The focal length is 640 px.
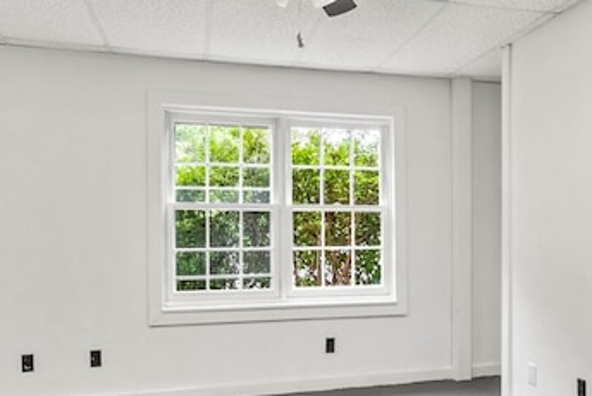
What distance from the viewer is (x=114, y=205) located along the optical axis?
14.6 ft

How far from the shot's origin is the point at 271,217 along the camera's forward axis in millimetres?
4775

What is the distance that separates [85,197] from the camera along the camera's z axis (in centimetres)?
442

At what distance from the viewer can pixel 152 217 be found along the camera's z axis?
4.49 metres

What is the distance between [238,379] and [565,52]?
3012 mm

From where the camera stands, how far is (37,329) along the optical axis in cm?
432

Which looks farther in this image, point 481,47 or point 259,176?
point 259,176

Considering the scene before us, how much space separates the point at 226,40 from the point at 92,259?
1671 millimetres

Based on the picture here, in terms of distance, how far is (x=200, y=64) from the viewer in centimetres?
458

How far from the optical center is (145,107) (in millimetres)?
4514

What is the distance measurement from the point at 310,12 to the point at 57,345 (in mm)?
2647

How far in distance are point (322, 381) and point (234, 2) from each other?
2.67m

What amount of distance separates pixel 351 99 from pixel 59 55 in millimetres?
1961

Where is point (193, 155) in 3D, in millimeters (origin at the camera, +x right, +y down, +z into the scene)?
(-710, -299, 4720)

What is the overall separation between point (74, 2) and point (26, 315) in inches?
79.2

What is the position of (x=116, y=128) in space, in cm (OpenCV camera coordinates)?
(-117, -46, 448)

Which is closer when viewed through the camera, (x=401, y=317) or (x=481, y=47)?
(x=481, y=47)

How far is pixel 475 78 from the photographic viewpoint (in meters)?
4.87

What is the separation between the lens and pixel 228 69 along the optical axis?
4608 mm

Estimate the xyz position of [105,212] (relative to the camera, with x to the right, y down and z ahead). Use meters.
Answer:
(-1.23, 0.10, 4.44)

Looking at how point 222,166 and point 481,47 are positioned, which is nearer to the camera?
point 481,47
